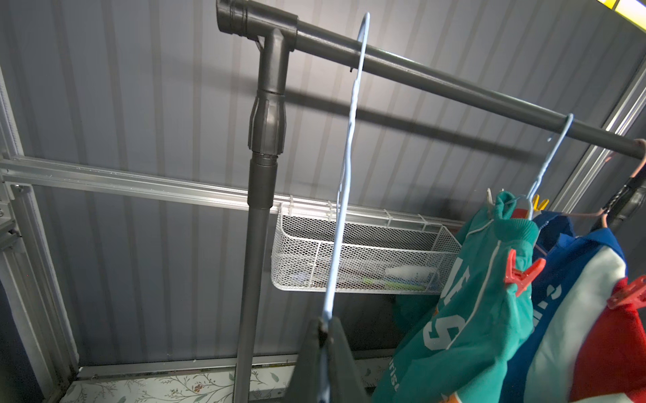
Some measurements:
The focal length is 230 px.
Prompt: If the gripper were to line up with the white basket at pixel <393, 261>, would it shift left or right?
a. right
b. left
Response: a

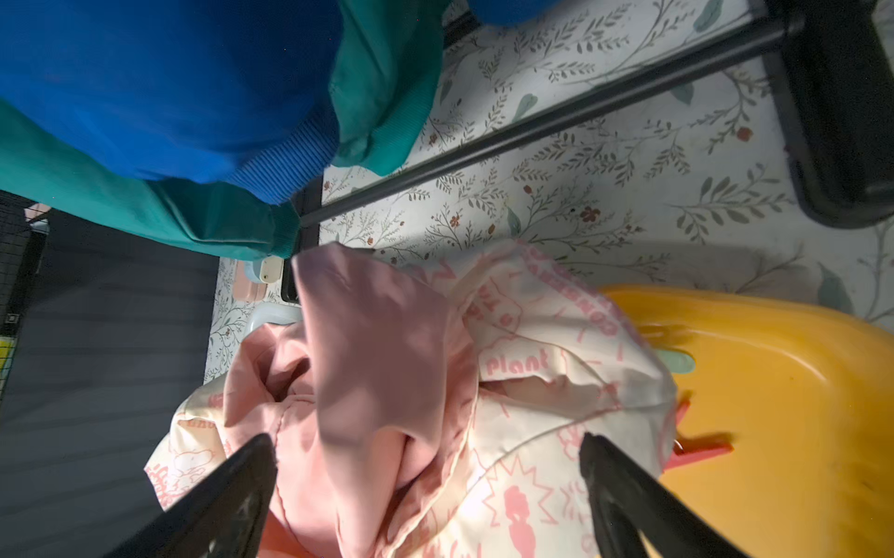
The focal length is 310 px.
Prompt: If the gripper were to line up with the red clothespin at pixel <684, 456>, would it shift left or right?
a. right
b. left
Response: a

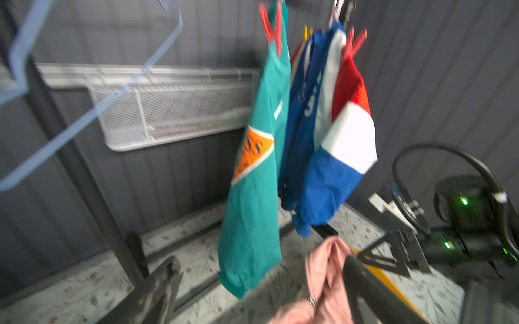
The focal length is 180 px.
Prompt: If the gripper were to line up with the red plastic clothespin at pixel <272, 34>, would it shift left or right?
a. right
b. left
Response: a

